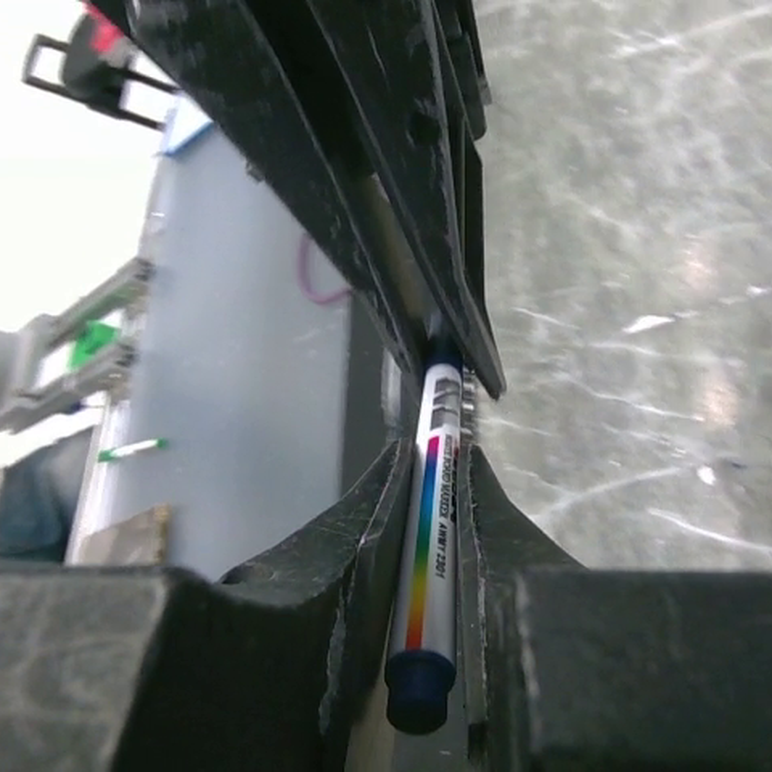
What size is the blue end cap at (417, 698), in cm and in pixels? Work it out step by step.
Real size ≈ 1.1 cm
Endpoints: (414, 734), (423, 651)
Size in the image = √((423 − 414)² + (734 − 651)²) = 83 px
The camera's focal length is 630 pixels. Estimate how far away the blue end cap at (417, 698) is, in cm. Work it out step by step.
Depth = focal length × real size ÷ size in the image = 630 × 1.1 ÷ 83 = 8.3 cm
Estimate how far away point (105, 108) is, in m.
1.651
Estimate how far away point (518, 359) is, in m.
0.385
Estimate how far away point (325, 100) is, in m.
0.133
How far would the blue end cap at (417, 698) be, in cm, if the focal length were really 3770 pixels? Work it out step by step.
Depth = focal length × real size ÷ size in the image = 3770 × 1.1 ÷ 83 = 50.0 cm
